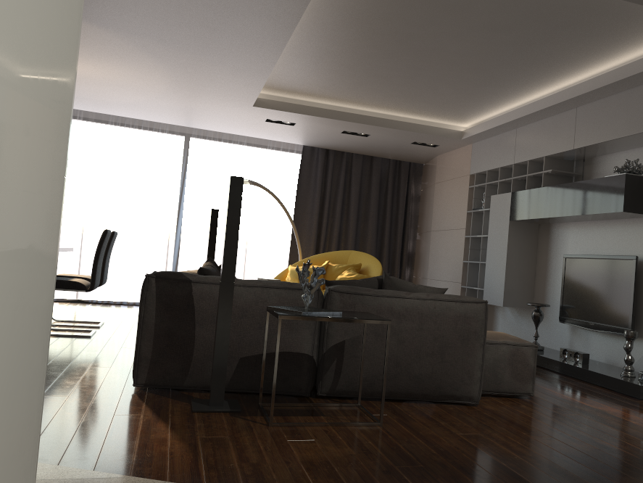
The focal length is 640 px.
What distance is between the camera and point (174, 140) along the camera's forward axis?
9412mm

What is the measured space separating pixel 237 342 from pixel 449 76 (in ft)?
11.4

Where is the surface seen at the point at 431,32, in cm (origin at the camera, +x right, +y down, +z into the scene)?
(86, -163, 491)

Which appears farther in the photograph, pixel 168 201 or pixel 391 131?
pixel 168 201

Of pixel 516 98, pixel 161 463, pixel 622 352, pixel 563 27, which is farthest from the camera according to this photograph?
pixel 516 98

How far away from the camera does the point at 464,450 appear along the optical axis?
299 centimetres

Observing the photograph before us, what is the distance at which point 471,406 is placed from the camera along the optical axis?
3.97 metres

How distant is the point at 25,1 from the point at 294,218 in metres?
8.64

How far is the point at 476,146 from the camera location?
7.91 meters

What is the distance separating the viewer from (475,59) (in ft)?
17.7

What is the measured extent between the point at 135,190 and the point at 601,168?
246 inches

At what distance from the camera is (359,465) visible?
2691mm

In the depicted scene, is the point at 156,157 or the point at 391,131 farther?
the point at 156,157

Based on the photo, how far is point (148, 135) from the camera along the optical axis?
30.7ft

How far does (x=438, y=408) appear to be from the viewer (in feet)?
12.7

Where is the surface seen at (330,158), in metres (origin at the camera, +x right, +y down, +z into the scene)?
(0.15, -1.26, 9.71)

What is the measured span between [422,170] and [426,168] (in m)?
0.30

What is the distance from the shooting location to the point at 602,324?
552 centimetres

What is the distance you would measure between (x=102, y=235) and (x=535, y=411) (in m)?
4.04

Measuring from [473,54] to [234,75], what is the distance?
224 centimetres

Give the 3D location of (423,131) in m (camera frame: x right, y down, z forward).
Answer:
(1.26, -1.35, 7.76)

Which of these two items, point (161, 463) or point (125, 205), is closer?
point (161, 463)

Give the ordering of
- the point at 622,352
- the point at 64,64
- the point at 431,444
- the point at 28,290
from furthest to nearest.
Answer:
the point at 622,352 → the point at 431,444 → the point at 64,64 → the point at 28,290
